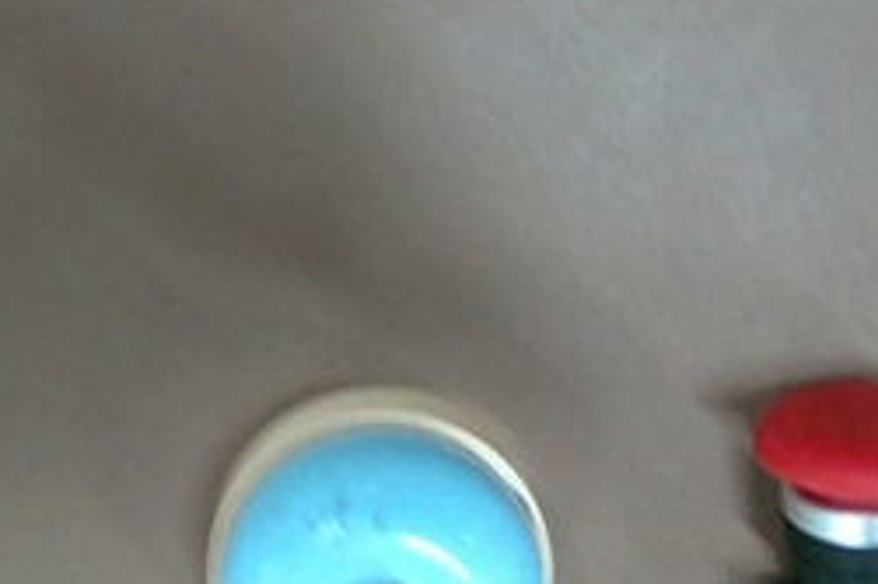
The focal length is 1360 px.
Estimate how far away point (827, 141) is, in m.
0.255
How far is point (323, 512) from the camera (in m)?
0.230
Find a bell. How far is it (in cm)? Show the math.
Pixel: (379, 578)
Edge pixels: (208, 577), (554, 577)
Apparent size = 554 - 208 = 346 px
Physical size: about 6.1 cm
Distance = focal length * physical size / apparent size = 1360 * 6.1 / 346 = 24.0 cm
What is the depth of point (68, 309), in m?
0.252
